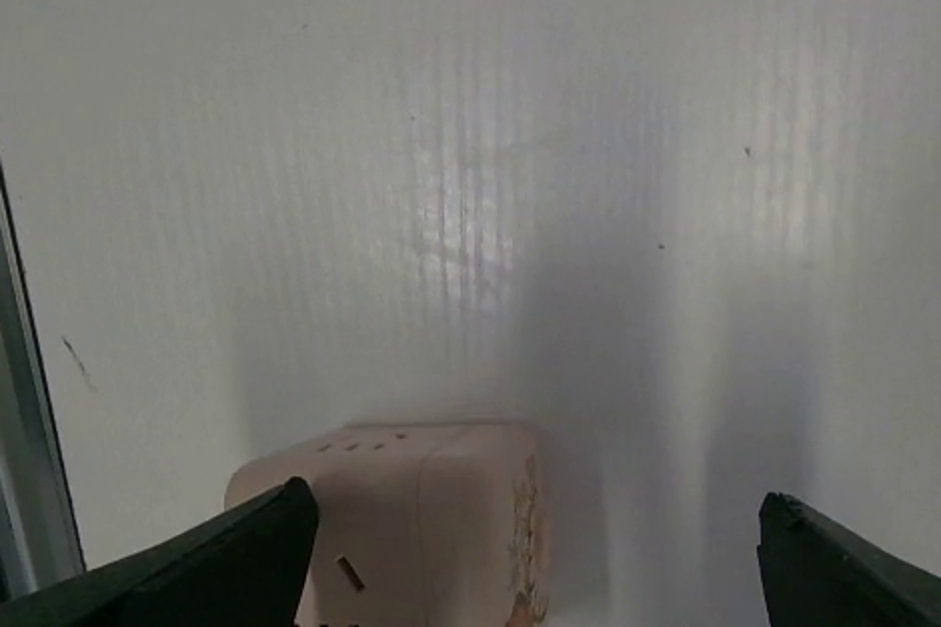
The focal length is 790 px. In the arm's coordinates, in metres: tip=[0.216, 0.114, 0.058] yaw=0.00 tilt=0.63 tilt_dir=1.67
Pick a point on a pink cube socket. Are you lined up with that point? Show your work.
Pink cube socket: at (409, 573)
Spot straight below the gripper: (560, 430)
Error right in the image ≈ -0.024 m
Error up in the image ≈ -0.014 m
Image right, in the arm's axes = (cos(yaw), sin(yaw)) = (cos(0.00), sin(0.00)) = (1.000, 0.000)
Image up, in the arm's axes = (-sin(yaw), cos(yaw)) = (0.000, 1.000)
Move = error right × image right + error up × image up = -0.024 × (1.000, 0.000) + (-0.014) × (0.000, 1.000) = (-0.024, -0.014) m
Target = tip + move = (0.216, 0.114) + (-0.024, -0.014) = (0.192, 0.100) m
Distance to move = √((-0.024)² + (-0.014)²) = 0.028 m
Lined up (within 0.02 m)? 0.028 ≥ 0.02, so no
